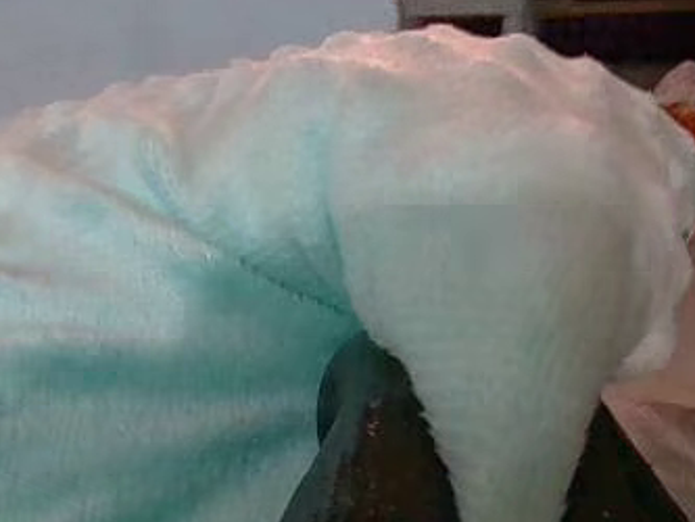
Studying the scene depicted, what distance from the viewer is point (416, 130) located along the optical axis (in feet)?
0.280

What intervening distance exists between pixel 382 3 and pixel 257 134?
0.802 ft

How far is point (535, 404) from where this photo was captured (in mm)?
64

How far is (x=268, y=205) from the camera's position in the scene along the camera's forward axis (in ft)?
0.336

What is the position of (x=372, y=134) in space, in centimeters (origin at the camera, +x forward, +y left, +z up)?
(9.0, -0.3, 1.3)

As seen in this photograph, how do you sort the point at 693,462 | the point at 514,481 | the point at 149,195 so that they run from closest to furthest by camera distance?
the point at 514,481, the point at 149,195, the point at 693,462

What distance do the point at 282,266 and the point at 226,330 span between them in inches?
0.45

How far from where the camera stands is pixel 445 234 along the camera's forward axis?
0.070m

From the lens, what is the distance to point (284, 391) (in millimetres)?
105

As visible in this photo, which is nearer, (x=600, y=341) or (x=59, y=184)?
(x=600, y=341)

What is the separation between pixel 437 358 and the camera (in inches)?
2.64

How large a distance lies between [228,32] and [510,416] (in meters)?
0.318

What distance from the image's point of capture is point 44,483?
3.76 inches

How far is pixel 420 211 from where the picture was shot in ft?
0.240

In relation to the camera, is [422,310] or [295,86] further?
[295,86]

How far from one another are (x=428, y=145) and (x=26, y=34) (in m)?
0.345

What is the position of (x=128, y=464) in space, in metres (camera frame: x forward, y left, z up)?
(0.098, 0.025, -0.024)

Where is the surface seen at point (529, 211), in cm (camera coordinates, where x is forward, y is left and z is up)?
(6.9, -1.5, 0.4)

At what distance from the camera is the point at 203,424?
102mm

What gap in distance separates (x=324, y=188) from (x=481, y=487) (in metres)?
0.042

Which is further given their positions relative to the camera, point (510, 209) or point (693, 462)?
point (693, 462)

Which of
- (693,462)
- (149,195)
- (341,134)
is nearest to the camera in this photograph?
(341,134)
